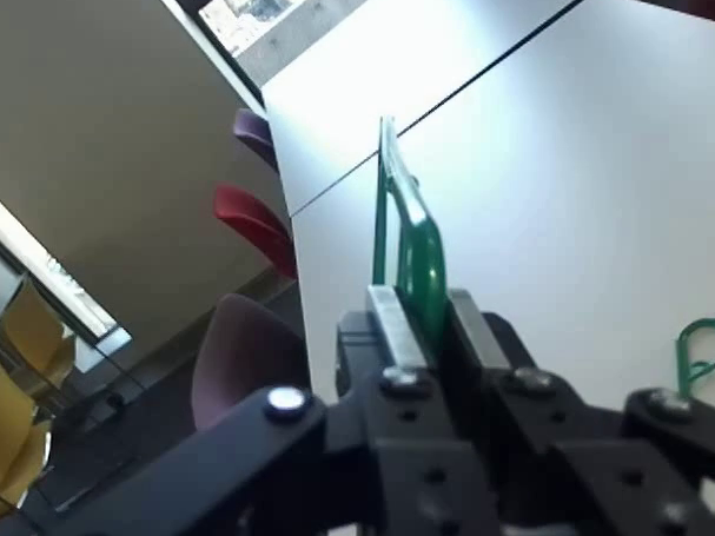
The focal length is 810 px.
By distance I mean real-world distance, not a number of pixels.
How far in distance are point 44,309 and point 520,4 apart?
2.213 metres

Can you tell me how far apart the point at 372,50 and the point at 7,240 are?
2.413 meters

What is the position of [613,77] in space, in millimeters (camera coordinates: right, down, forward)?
(384, -291, 1274)

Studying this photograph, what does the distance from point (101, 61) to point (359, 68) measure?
5.016 feet

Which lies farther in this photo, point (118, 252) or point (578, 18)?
point (118, 252)

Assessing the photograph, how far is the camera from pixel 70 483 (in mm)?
3317

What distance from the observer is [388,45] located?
2.302m

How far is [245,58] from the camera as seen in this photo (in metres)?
3.647

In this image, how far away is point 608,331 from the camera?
2.778ft

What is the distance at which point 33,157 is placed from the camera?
3.432 meters

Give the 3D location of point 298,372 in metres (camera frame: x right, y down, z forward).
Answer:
(-0.112, 0.194, 1.500)

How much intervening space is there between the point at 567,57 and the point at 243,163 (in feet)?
7.600

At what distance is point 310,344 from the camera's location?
121.6 centimetres

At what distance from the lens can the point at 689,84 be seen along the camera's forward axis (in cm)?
112.1

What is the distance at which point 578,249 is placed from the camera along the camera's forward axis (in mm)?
985

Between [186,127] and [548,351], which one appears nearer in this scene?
[548,351]

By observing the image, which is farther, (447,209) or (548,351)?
(447,209)
